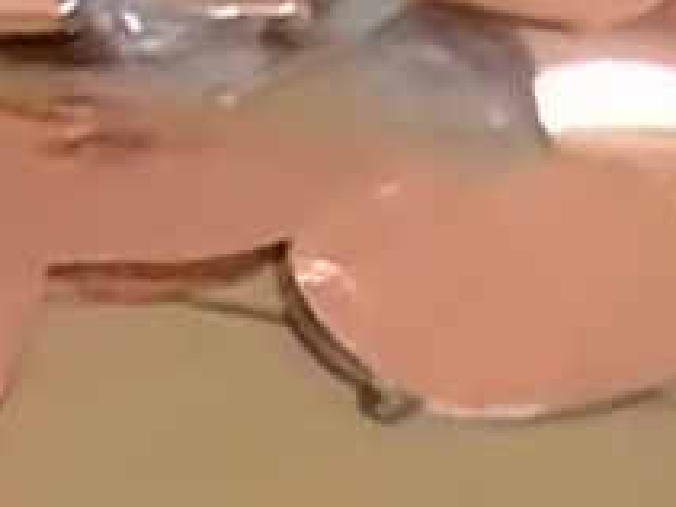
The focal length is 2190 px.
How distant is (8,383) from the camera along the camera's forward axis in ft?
2.06

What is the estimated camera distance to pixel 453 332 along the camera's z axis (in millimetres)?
893

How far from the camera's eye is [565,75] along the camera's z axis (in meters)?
0.86

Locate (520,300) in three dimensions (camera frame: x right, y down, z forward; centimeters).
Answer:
(7.2, 1.8, 88.1)

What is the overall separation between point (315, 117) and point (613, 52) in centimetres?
14.3

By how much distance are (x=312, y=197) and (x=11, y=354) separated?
0.473 feet

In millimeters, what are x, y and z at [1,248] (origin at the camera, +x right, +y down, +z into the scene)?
(-107, -1, 689)

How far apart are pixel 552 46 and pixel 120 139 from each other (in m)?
0.20

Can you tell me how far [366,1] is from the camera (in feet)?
2.81

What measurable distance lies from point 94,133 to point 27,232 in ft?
0.23

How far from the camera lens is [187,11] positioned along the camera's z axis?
816 mm

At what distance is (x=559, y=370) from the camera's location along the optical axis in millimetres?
895

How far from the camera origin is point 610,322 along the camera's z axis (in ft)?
2.88

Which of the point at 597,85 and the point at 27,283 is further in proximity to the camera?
the point at 597,85

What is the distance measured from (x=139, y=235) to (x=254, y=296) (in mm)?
47

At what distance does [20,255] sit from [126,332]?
0.165 feet

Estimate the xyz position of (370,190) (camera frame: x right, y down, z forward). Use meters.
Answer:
(0.011, -0.021, 0.753)

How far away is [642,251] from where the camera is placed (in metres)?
0.85

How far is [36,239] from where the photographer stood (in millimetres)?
700
